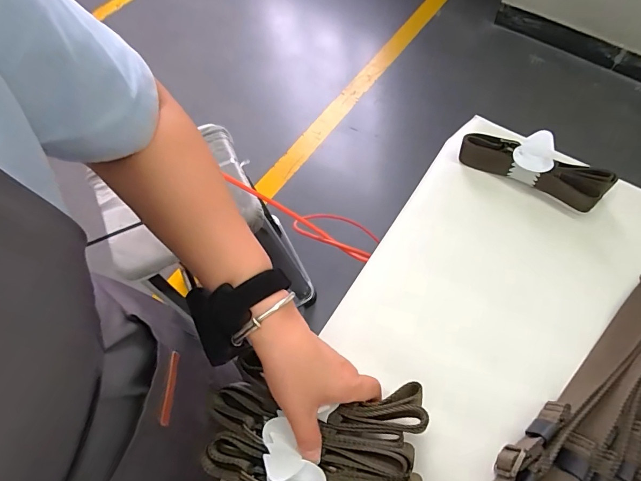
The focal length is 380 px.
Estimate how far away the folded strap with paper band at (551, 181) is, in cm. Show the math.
Edge pixels: (460, 148), (605, 194)
Real size ≈ 20.1 cm
Size in the image = sqrt((605 - 460)^2 + (194 - 148)^2) = 152 px
Depth = focal length * real size / size in the image = 380 * 20.1 / 152 = 50.3 cm
